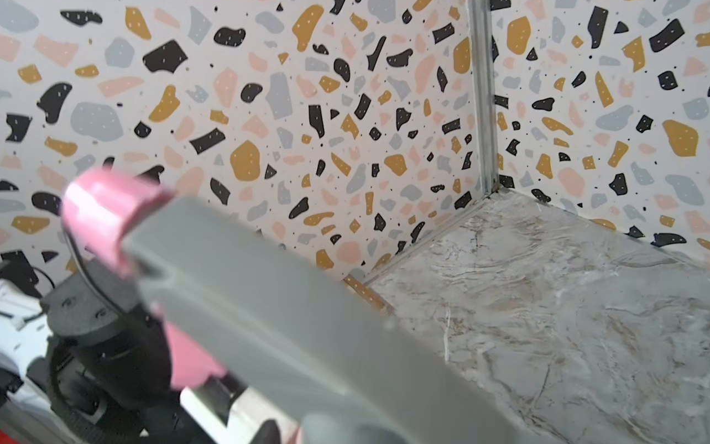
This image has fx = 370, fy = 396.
Camera-wise, pixel (653,40) or pixel (504,162), which is closer? Answer in JSON.
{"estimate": "pixel (653,40)"}
whether pixel (298,36) is farther from the viewer than pixel (525,137)
Answer in JSON.
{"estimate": false}
Q: distance between pixel (525,137) and pixel (298,36)? (in centimetres) Answer in JSON.
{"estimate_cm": 52.3}
How distant is pixel (617,250) from pixel (59,163)? (in centimetres) Answer in JSON.
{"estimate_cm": 91.0}
Order pixel (59,163) and pixel (449,197) by distance to the camera: which is closest? Answer in JSON.
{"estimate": "pixel (59,163)"}
